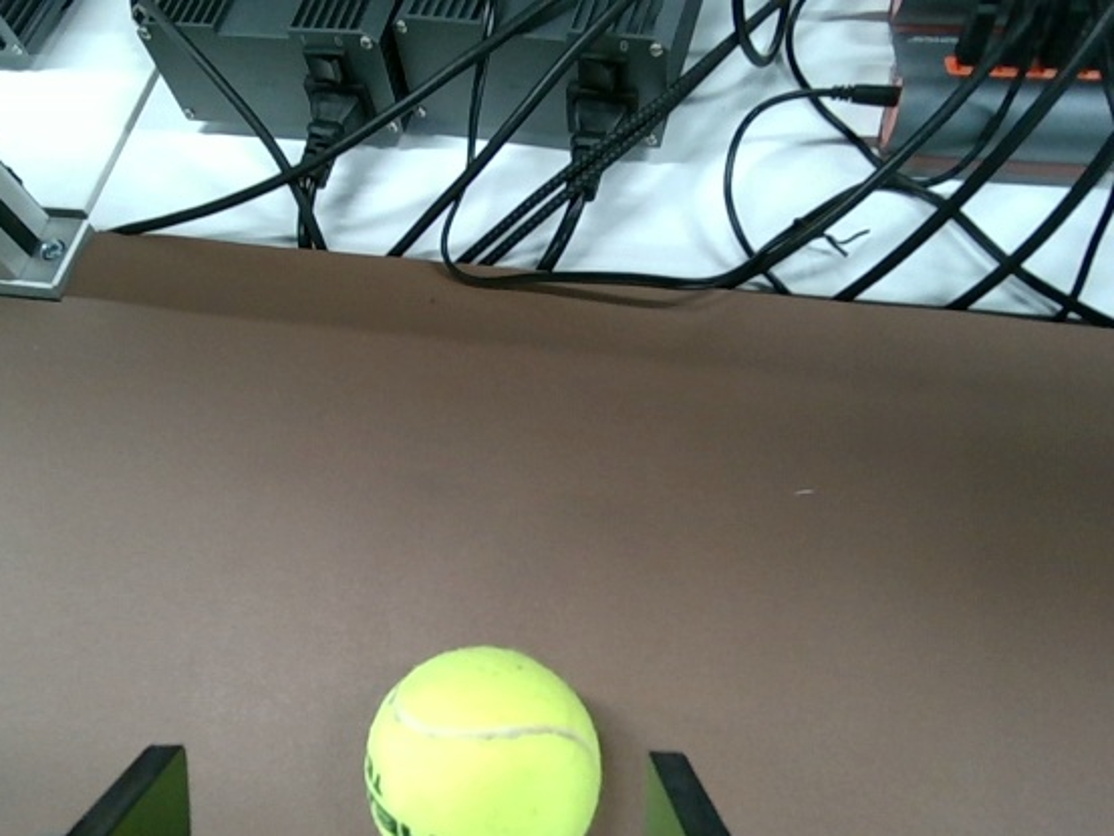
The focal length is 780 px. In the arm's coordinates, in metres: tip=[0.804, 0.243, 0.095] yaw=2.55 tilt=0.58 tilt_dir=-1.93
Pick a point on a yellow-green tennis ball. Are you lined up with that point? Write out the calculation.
Yellow-green tennis ball: at (480, 744)
Going straight down, the gripper lands at: (452, 783)
Offset right in the image: about 0.007 m
Offset up in the image: about 0.009 m
Image right, in the arm's axes = (cos(yaw), sin(yaw)) = (cos(2.55), sin(2.55)) = (-0.830, 0.558)
Image up, in the arm's axes = (-sin(yaw), cos(yaw)) = (-0.558, -0.830)
Move = offset right * image right + offset up * image up = 0.007 * (-0.830, 0.558) + 0.009 * (-0.558, -0.830) = (-0.011, -0.004) m
New position = tip + move = (0.804, 0.243) + (-0.011, -0.004) = (0.793, 0.239) m
Length of the move = sqrt((-0.011)^2 + (-0.004)^2) = 0.012 m
Lined up (within 0.02 m)? 0.012 < 0.02, so yes
